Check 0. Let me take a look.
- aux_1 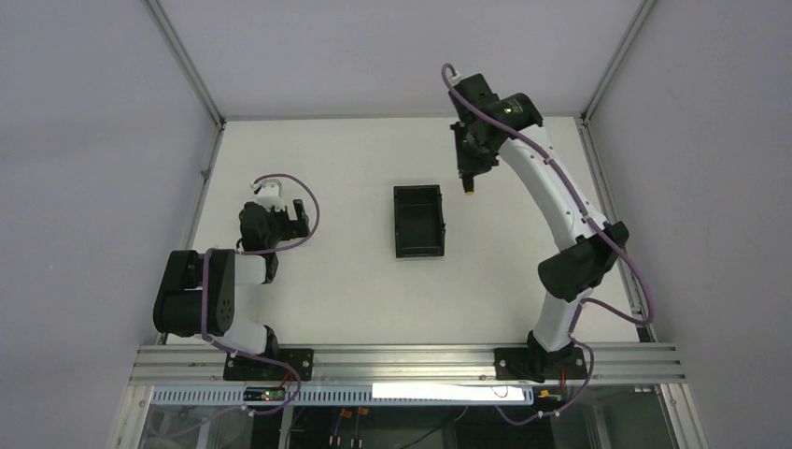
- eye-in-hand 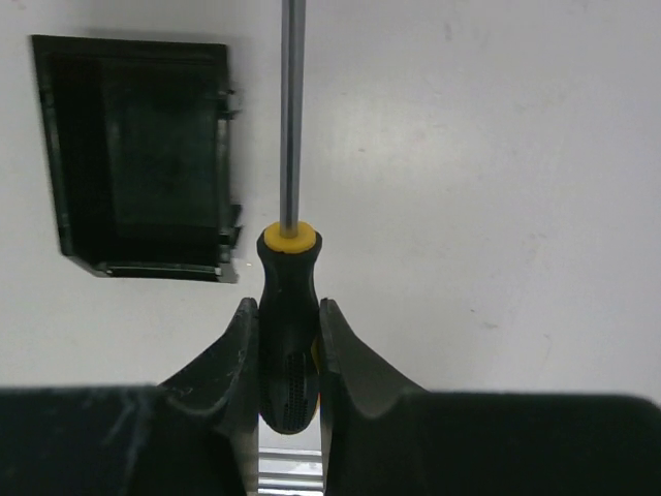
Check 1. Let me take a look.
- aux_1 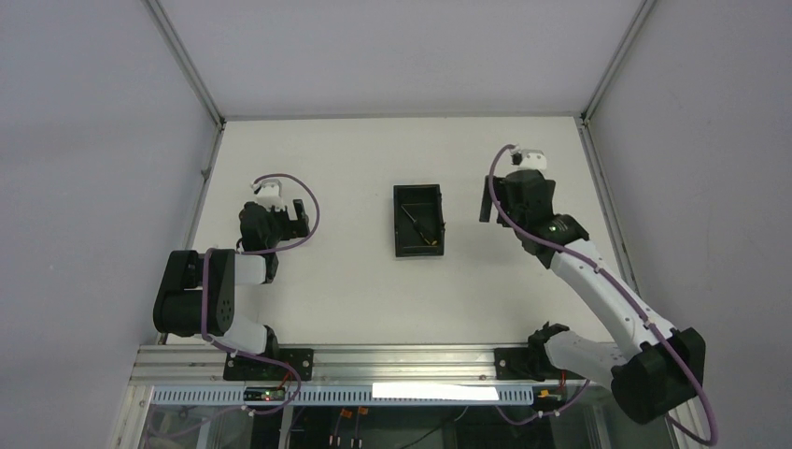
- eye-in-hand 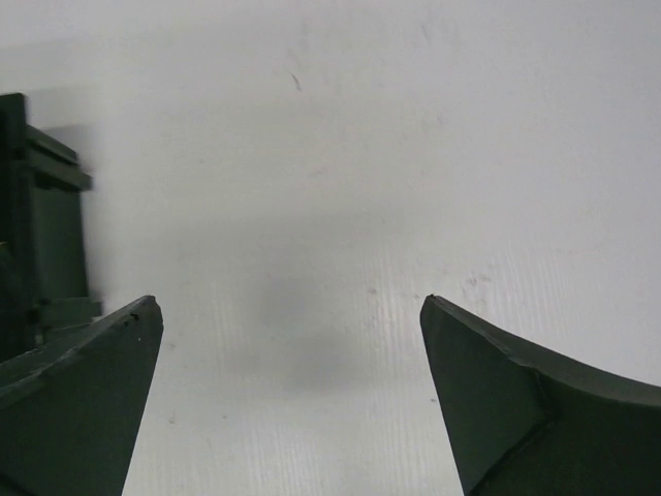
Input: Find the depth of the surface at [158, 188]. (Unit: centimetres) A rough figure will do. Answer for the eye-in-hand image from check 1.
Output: 31 cm
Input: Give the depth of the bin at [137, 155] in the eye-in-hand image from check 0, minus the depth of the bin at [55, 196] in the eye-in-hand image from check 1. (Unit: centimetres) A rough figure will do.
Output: 8 cm
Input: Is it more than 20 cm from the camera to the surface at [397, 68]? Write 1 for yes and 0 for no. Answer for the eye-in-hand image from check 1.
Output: 1
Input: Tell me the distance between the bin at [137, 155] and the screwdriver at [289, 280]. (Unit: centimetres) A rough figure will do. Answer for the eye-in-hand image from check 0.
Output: 27 cm
